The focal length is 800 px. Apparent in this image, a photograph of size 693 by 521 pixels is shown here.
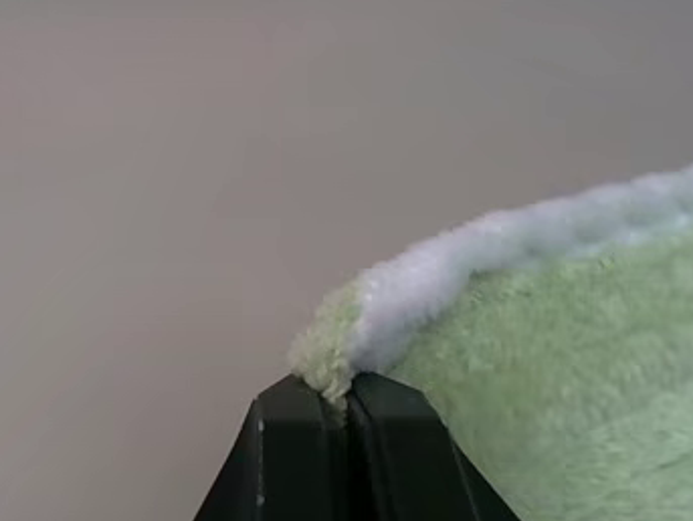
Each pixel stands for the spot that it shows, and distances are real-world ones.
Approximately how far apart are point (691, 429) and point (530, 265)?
30 mm

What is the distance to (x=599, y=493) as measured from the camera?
101 millimetres

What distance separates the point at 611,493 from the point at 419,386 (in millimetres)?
29

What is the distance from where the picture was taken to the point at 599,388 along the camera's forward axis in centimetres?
10.3

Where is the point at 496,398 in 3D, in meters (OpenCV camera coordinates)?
(0.018, 0.017, 0.099)

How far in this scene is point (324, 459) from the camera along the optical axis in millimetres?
73

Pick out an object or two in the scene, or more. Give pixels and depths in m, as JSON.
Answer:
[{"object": "towel", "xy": [645, 433], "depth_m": 0.104}]

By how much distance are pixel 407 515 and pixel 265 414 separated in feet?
0.062

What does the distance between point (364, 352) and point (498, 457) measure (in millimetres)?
23

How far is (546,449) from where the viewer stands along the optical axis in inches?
3.94

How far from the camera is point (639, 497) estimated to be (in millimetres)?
102

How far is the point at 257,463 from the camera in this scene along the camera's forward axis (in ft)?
0.231

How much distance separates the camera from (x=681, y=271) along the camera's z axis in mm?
111

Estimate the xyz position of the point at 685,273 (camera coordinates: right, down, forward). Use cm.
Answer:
(4.4, 0.2, 11.1)

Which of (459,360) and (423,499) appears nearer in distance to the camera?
(423,499)

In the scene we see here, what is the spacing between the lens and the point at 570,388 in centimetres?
10.1
